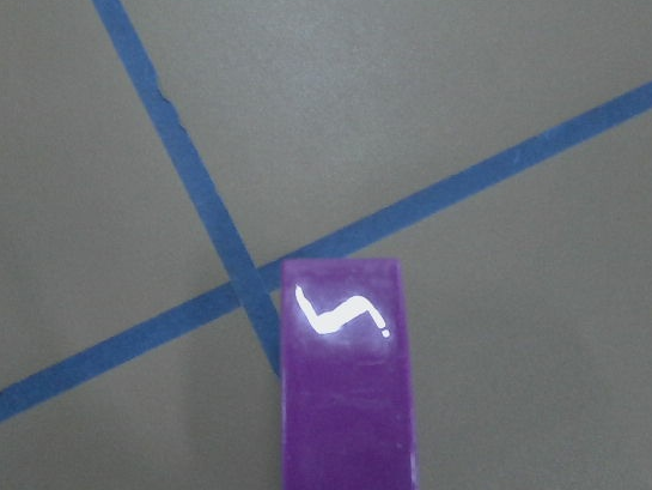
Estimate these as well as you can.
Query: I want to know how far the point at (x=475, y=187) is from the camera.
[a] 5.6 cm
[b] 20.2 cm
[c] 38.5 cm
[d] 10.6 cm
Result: b
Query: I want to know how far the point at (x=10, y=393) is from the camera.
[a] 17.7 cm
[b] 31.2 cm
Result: a
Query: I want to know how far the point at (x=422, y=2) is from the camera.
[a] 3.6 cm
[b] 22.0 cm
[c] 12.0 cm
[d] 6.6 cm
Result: b
